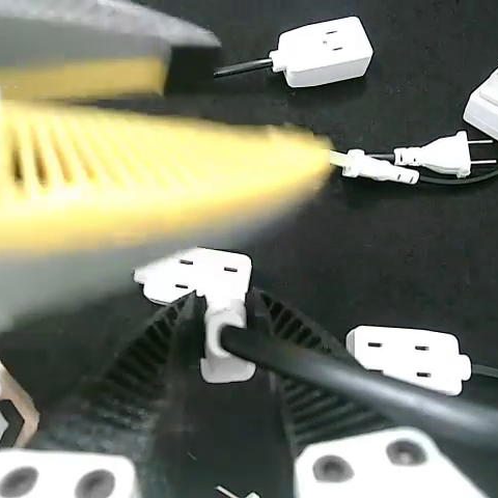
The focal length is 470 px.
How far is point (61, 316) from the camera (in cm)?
23.7
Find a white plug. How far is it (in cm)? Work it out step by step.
Pixel: (327, 52)
Opposite edges: (272, 64), (369, 43)
Apparent span = sqrt((369 - 272)^2 + (64 - 43)^2) = 99 px
Actual span: about 5.6 cm
Distance from the camera = focal length * actual span / apparent span = 470 * 5.6 / 99 = 26.6 cm
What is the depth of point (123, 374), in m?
0.098
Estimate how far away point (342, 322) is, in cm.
23.6
